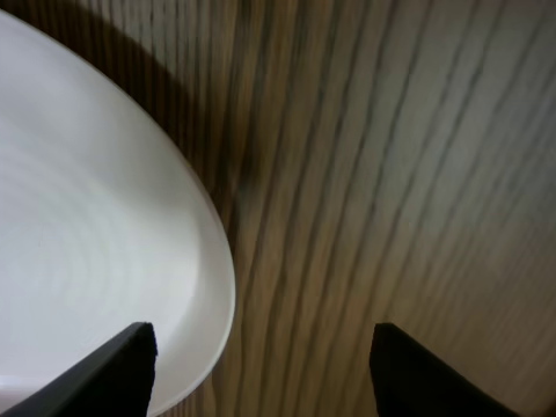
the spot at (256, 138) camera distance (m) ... 0.124
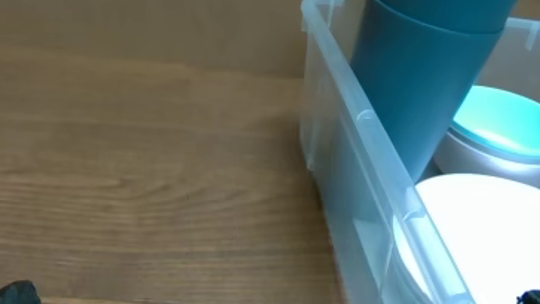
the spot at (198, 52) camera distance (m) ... 0.601
